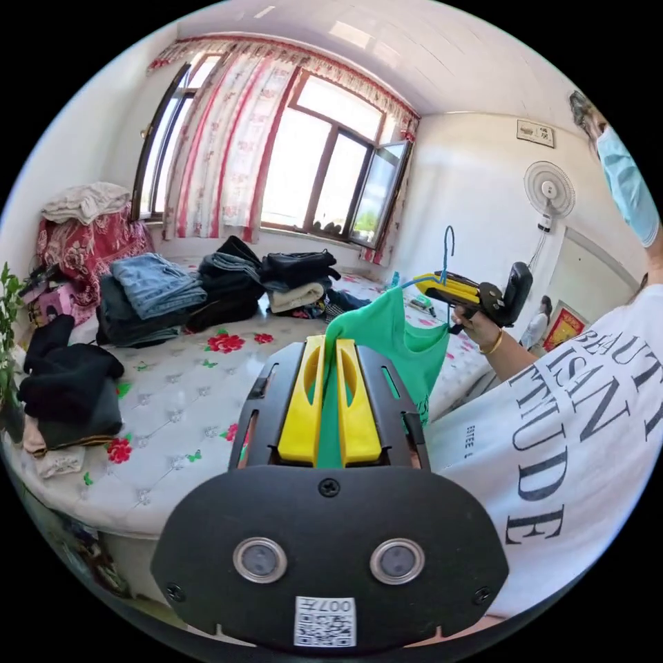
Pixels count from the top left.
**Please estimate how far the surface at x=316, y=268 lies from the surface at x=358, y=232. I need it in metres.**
2.22

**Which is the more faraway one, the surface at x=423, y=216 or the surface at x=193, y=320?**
surface at x=423, y=216

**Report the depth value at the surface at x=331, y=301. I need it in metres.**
1.27

